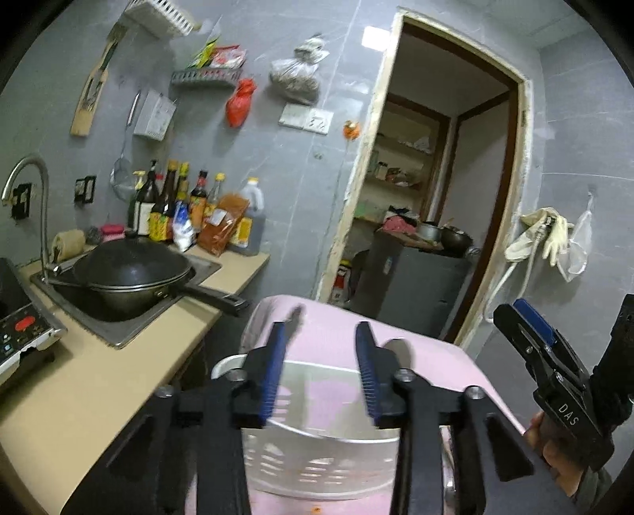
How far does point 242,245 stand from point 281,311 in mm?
356

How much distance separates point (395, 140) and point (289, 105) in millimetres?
1497

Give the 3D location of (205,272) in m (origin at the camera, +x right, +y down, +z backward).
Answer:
(-0.283, 0.013, -0.562)

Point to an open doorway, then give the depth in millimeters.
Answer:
[436,198], 1875 millimeters

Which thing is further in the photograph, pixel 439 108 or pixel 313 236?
pixel 439 108

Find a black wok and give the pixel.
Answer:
(131, 273)

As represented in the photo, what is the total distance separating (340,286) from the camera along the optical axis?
6.097 feet

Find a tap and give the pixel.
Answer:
(44,198)

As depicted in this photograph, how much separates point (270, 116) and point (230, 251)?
0.493m

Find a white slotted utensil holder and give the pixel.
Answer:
(317, 432)

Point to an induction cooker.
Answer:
[20,329]

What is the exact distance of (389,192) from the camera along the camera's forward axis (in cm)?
204.8

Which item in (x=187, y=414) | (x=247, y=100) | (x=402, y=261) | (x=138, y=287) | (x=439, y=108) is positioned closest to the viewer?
(x=187, y=414)

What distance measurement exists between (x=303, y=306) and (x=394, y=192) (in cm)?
184.8

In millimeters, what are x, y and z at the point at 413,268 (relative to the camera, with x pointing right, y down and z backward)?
(511, 6, -1236)

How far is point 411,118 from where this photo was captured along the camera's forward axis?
5.972 ft

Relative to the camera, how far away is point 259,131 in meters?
0.737

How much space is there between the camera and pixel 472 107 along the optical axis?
134.1 cm

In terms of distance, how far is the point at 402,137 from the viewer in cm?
188.8

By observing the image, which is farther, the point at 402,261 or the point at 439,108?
the point at 439,108

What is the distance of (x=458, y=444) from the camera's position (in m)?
0.054

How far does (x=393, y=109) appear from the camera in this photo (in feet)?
5.890

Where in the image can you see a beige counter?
(91, 380)
